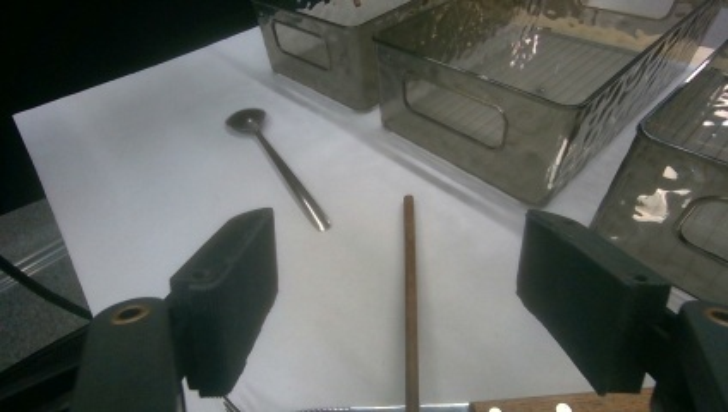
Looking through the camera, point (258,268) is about 84 millimetres away.
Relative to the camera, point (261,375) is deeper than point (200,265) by 113 millimetres.
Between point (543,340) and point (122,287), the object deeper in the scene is point (122,287).
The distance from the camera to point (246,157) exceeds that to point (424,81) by 58 millimetres.
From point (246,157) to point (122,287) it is 132 millimetres.
